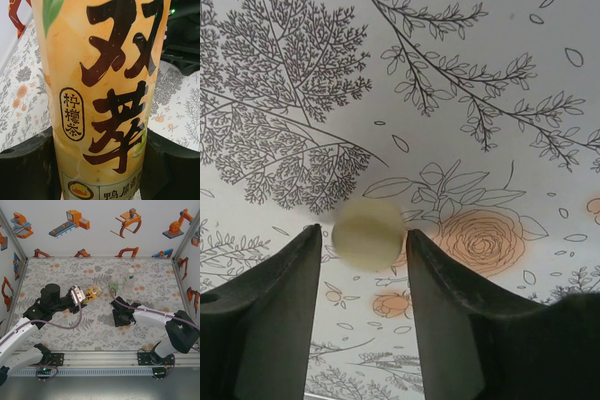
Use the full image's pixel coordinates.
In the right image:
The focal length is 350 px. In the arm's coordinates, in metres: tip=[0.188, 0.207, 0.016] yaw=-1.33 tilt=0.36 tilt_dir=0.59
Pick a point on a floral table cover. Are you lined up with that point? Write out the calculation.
Floral table cover: pixel (510, 82)
Spot straight below the gripper: (362, 233)
Error right in the image ≈ 0.049 m
Error up in the image ≈ 0.063 m
Image right, in the arm's axes = (cos(yaw), sin(yaw)) = (cos(-1.33), sin(-1.33)) = (0.238, -0.971)
Image up, in the arm's axes = (-sin(yaw), cos(yaw)) = (0.971, 0.238)
Move = error right × image right + error up × image up = 0.049 × (0.238, -0.971) + 0.063 × (0.971, 0.238) = (0.073, -0.033) m
Goal = tip + move = (0.188, 0.207) + (0.073, -0.033) = (0.261, 0.174) m
Distance to move = √(0.073² + (-0.033)²) = 0.080 m
Lined up (within 0.02 m)? 0.080 ≥ 0.02, so no
